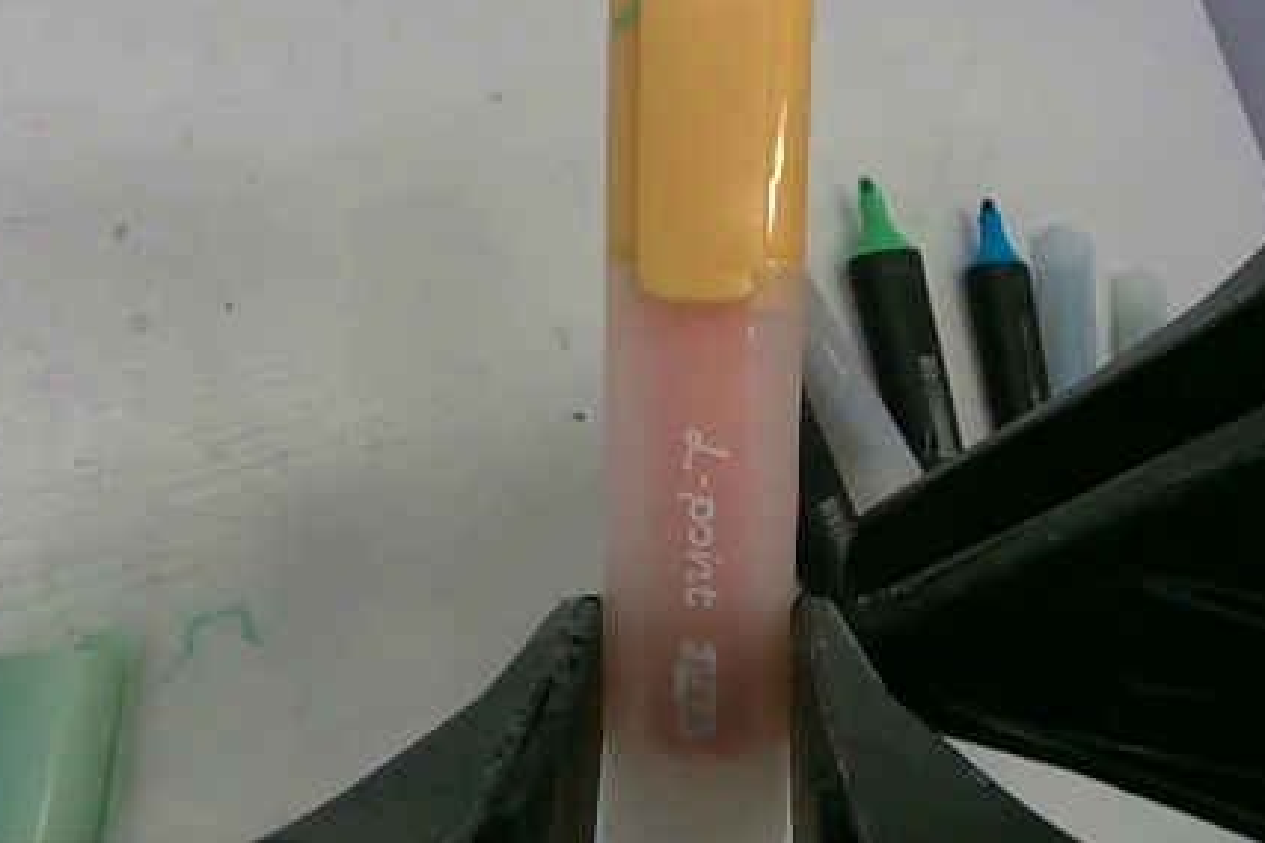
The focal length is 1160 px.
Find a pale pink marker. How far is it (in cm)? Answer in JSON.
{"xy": [708, 102], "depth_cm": 12.8}
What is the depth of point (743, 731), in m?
0.141
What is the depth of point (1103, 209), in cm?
47.9
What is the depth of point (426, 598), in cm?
25.0
